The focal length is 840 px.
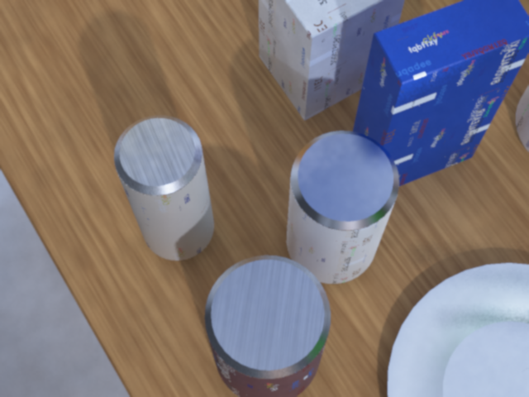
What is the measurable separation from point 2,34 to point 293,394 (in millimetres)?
377

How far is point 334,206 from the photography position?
503 mm

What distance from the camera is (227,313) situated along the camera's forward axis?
0.490m

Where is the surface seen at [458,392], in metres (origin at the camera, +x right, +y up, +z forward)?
(0.133, -0.133, 0.578)

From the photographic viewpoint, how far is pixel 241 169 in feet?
2.116

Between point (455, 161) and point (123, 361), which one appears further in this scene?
point (455, 161)

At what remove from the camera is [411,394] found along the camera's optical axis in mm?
569

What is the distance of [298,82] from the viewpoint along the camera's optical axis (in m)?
0.623

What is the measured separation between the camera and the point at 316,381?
0.585 m

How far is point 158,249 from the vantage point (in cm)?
59.7

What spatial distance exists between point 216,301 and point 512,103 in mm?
314

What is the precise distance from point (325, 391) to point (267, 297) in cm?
12.3

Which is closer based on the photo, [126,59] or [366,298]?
[366,298]

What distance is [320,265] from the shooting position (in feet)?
1.879

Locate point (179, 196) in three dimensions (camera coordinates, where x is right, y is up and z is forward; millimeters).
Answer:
(-51, 1, 507)

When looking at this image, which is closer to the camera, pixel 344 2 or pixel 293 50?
pixel 344 2

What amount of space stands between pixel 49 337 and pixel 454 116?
40.44 inches
